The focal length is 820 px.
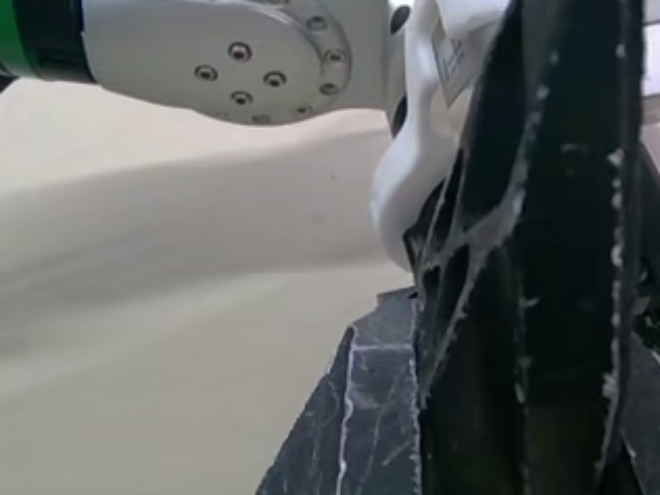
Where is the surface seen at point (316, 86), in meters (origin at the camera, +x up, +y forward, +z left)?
(0.041, 0.209, 0.003)

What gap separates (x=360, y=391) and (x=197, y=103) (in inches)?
6.15

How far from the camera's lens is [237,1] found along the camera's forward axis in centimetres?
19.4

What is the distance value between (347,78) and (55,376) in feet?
0.371

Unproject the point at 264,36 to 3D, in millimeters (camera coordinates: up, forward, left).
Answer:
(51, 199, 15)

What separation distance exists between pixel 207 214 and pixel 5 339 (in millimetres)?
70

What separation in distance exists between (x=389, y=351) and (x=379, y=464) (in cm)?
1.5

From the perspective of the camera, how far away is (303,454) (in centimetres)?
6.8

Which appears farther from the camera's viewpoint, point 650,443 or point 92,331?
point 92,331

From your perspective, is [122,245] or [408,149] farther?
[122,245]

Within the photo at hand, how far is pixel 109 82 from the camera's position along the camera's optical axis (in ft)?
0.701

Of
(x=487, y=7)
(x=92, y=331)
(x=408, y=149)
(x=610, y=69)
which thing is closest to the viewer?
(x=610, y=69)

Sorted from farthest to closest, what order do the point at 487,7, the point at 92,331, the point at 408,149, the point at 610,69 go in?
the point at 92,331, the point at 408,149, the point at 487,7, the point at 610,69

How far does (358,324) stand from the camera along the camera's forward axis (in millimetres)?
84

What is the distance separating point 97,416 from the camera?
0.710 feet

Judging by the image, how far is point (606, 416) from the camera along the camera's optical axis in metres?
0.060

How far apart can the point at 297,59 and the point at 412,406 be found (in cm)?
14.7

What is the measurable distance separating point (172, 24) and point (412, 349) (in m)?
0.143

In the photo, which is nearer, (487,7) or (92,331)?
(487,7)

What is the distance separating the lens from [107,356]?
0.233 metres

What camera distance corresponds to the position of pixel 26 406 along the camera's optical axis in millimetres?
224

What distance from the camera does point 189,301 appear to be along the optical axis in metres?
0.243

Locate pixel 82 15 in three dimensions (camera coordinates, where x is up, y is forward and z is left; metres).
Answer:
(0.055, 0.199, 0.058)
